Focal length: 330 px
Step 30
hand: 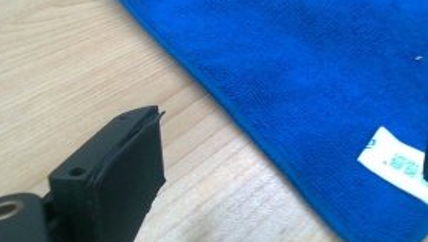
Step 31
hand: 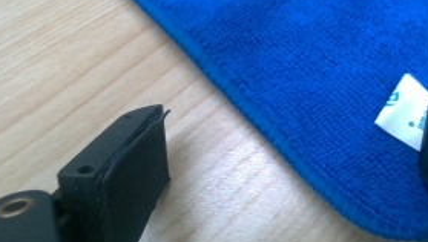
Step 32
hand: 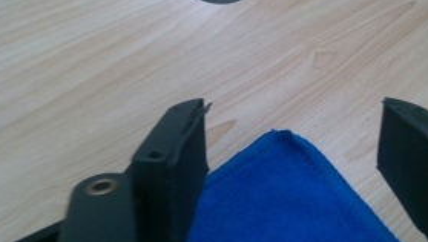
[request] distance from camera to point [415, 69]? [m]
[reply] 0.198
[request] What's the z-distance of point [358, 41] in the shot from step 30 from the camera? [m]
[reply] 0.175
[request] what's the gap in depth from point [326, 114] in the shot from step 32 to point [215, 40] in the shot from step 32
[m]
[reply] 0.030
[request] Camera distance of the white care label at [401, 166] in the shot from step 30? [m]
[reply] 0.138
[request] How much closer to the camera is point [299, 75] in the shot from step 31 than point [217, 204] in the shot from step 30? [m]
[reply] 0.028
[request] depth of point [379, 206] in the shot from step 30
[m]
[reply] 0.131
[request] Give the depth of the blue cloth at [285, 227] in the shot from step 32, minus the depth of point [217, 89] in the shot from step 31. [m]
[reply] 0.029
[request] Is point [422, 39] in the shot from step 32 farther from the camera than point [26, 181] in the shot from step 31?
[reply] yes
